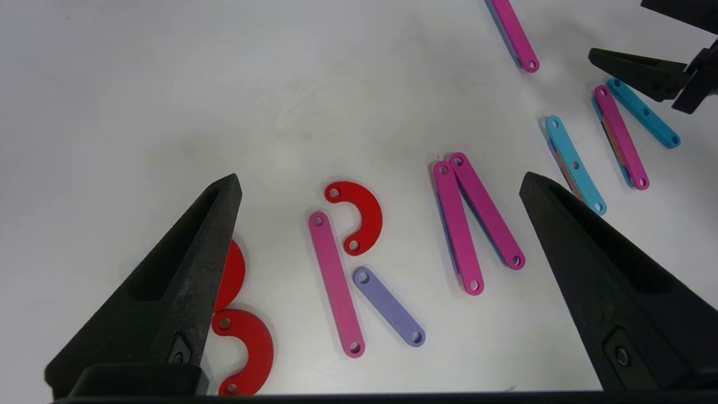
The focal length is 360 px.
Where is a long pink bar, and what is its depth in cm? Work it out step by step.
Position in the image: (447, 186)
Endpoints: (440, 161), (475, 294)
Size in the image = sqrt((475 - 440)^2 + (294 - 161)^2) = 138 px
Actual size ≈ 12.9 cm
Distance = focal length * actual size / size in the image = 360 * 12.9 / 138 = 33.7 cm
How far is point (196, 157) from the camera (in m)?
0.311
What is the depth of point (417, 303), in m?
0.332
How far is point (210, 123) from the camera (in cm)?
32.0
